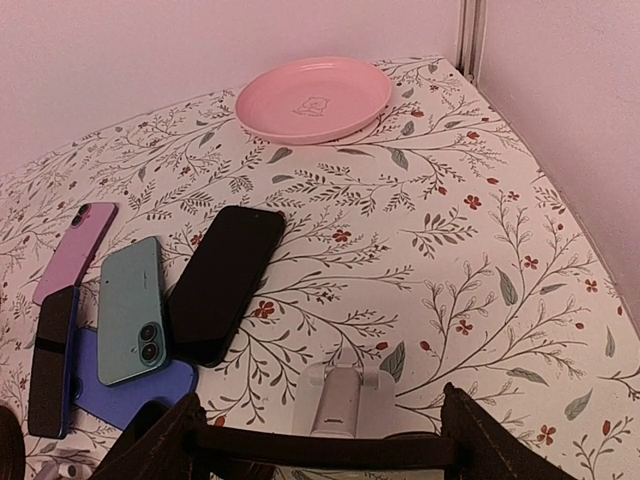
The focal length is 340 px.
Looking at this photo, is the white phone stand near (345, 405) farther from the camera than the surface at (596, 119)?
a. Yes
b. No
b

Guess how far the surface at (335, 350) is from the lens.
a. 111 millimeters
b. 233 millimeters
b

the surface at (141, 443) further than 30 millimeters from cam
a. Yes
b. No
a

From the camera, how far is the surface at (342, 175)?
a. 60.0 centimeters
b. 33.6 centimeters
b

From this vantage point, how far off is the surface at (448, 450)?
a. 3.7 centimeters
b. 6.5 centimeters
b

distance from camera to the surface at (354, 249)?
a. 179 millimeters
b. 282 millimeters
b

